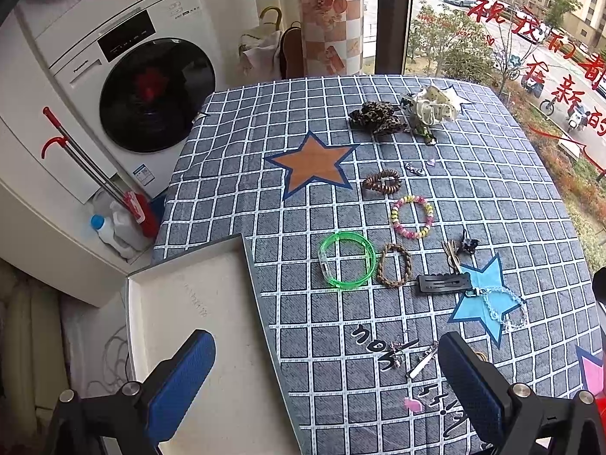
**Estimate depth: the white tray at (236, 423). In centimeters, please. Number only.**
27.2

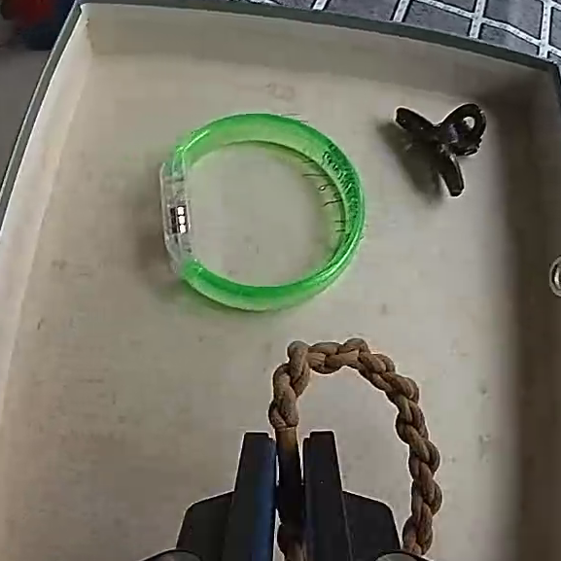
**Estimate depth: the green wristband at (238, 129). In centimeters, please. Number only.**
23.1

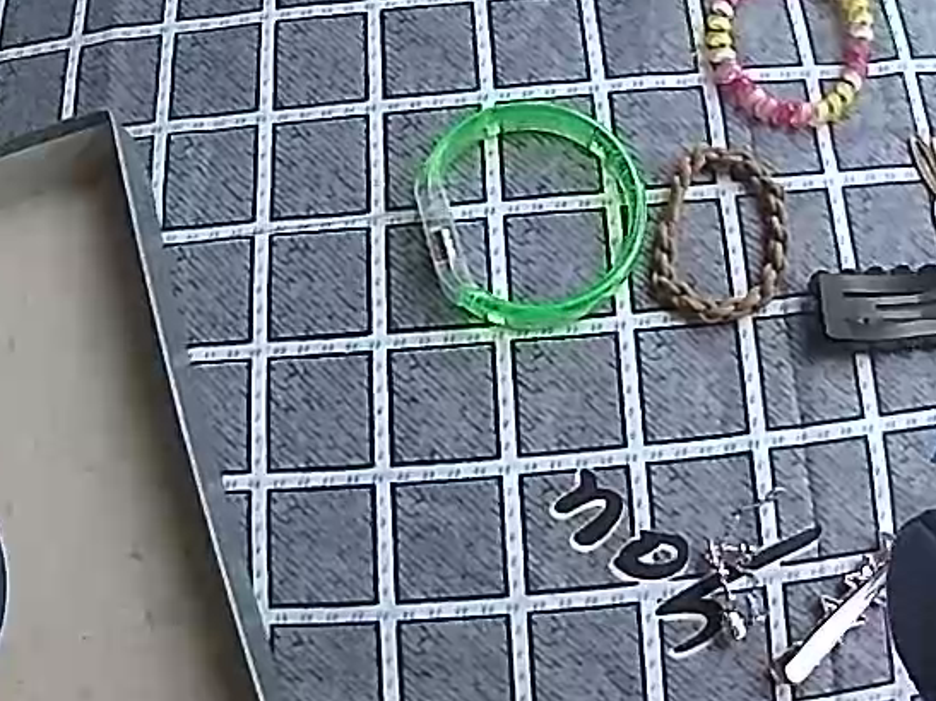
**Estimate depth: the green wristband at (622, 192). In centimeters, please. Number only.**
35.3

